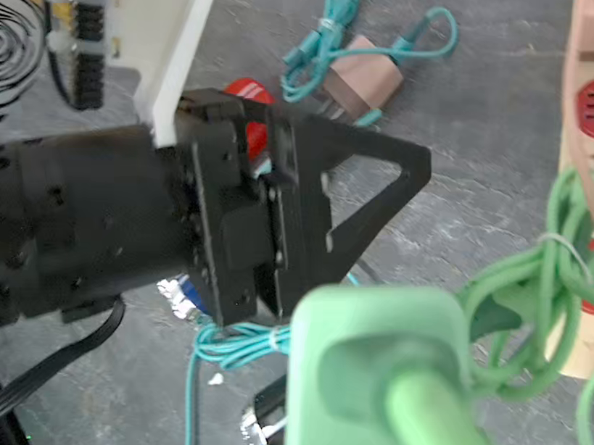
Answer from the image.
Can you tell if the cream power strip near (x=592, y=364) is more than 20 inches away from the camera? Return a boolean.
False

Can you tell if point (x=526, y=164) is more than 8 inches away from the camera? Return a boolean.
True

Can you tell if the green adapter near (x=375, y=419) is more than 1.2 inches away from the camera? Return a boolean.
True

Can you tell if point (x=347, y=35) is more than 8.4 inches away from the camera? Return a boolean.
True

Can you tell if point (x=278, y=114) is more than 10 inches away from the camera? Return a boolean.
False

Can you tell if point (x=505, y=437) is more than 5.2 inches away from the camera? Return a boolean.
True

